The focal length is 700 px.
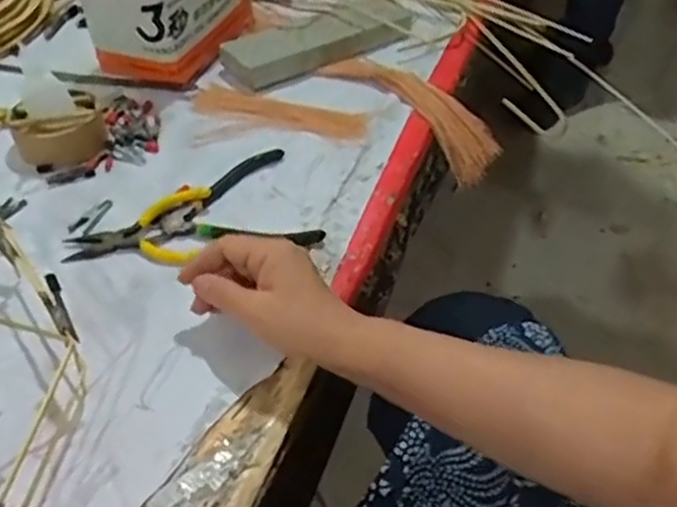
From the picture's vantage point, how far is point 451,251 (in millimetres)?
1519

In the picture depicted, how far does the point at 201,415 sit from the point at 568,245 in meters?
1.310

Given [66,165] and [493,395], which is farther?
[66,165]

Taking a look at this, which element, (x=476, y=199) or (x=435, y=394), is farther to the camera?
(x=476, y=199)

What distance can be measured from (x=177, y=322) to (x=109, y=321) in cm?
5.2

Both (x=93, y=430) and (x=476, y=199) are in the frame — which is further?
(x=476, y=199)

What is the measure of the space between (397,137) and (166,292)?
0.889 ft

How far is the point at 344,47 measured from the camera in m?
0.744

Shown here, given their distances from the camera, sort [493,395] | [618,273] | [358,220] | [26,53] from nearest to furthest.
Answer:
[493,395] → [358,220] → [26,53] → [618,273]

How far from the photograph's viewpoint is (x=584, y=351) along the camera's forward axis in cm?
140.3

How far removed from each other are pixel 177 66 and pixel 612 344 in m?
1.061

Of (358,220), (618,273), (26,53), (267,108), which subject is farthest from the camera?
(618,273)

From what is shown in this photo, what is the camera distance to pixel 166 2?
2.196 feet

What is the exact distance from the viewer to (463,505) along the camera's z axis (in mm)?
510

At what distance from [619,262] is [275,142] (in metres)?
1.070

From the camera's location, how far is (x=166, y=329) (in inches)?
20.01

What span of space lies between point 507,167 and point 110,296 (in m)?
1.162

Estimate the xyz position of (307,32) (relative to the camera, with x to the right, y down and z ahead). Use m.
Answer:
(-0.033, -0.239, 0.751)

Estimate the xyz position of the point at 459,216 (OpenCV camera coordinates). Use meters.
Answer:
(0.258, -0.079, 1.480)

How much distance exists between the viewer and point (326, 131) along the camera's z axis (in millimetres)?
674

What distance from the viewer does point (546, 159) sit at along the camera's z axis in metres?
1.606

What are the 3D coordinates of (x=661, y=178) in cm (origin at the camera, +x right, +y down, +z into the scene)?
(81.3, -18.9, 174.9)

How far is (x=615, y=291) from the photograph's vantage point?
56.37 inches
